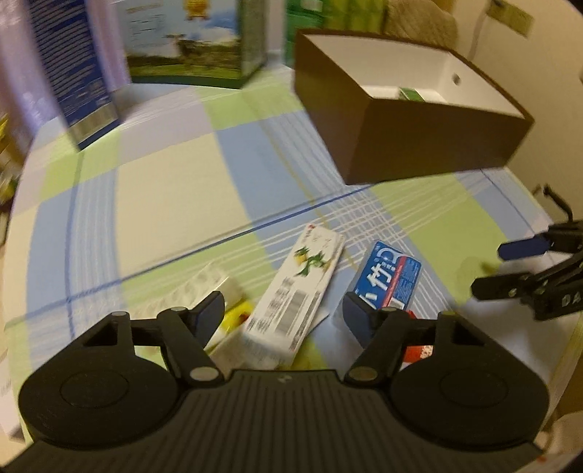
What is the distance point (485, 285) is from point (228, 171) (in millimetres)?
291

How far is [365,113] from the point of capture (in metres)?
0.23

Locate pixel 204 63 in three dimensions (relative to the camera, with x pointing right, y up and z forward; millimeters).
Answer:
(-141, 294, 398)

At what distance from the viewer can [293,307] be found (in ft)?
0.61

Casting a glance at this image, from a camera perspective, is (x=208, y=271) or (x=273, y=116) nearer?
(x=208, y=271)

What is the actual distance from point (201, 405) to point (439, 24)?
1029 mm

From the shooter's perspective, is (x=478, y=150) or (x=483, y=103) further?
(x=483, y=103)

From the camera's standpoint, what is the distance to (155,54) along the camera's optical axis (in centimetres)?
39.2

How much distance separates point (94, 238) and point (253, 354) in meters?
0.23

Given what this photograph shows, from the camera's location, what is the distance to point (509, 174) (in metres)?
0.36

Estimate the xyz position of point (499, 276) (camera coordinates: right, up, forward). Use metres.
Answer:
(0.155, -0.034, 0.149)

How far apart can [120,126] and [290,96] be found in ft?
0.97

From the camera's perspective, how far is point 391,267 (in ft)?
0.72

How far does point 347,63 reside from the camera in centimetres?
41.0

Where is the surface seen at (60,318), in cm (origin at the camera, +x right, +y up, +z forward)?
(-23.5, -9.2, 20.1)

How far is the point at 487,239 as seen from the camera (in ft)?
0.91

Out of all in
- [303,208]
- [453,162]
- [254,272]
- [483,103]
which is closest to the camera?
[254,272]

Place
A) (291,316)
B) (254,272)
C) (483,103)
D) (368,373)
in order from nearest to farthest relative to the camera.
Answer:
(368,373) < (291,316) < (254,272) < (483,103)

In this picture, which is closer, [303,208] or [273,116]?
[303,208]

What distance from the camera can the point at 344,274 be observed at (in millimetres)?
250

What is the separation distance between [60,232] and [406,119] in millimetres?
421

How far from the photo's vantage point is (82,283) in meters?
0.23

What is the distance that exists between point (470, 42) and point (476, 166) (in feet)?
2.35
